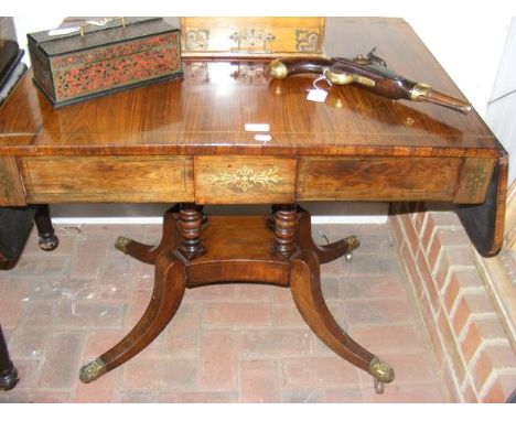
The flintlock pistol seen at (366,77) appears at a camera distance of 1.82 m.
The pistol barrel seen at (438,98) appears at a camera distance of 1.75 m.
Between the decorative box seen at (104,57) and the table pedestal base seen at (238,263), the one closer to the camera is the decorative box.
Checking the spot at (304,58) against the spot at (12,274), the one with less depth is the spot at (304,58).
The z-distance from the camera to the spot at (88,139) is 1.66 m.
